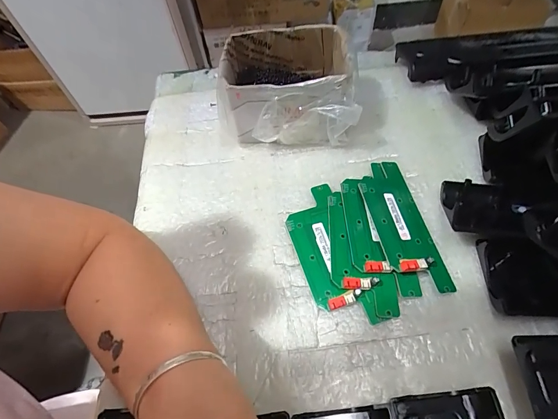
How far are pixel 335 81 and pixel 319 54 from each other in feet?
0.29

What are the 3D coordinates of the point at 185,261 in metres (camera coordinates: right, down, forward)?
(-0.085, 0.047, 0.315)

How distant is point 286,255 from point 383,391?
13.0 centimetres

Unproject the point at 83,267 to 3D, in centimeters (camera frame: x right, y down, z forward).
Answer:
(-14.0, 4.2, 25.0)

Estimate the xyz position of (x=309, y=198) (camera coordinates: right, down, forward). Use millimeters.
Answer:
(30, -11, 343)

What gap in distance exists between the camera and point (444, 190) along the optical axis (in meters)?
0.32

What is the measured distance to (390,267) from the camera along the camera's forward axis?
0.29 metres

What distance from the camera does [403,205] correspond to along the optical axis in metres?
0.33

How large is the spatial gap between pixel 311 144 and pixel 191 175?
0.13 m

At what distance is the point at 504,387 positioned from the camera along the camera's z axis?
9.87 inches

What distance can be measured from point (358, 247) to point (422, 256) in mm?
55

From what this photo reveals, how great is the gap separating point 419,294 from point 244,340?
0.15m

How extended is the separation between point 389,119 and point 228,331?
0.915 feet

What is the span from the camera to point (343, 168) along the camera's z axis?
0.36 m

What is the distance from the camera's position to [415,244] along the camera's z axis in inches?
11.96

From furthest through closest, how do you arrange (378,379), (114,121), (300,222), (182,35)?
1. (114,121)
2. (182,35)
3. (300,222)
4. (378,379)

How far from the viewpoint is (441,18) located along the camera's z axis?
65.61 inches

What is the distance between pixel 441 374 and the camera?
0.844 feet

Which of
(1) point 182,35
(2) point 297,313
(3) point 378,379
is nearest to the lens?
(3) point 378,379

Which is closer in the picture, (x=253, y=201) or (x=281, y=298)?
(x=281, y=298)

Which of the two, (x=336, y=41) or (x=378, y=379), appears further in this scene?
(x=336, y=41)

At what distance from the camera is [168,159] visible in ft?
1.24

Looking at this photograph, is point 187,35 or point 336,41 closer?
point 336,41
